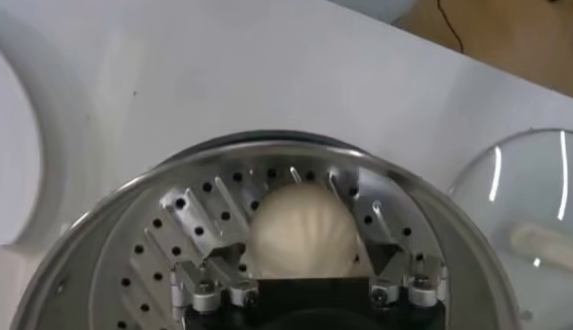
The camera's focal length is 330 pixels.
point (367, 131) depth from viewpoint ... 15 inches.
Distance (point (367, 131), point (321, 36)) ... 5 inches.
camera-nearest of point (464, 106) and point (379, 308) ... Point (379, 308).
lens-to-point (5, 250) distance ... 8 inches.
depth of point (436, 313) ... 5 inches.
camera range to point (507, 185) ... 16 inches.
